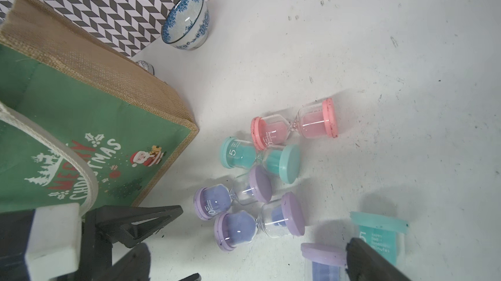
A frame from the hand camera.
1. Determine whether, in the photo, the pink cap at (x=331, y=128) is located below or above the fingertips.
above
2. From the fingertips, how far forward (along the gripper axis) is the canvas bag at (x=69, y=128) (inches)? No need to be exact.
around 6 inches
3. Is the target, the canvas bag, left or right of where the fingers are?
left
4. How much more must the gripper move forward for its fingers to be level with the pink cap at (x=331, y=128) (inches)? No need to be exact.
around 5 inches
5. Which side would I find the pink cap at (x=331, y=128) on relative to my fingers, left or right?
right
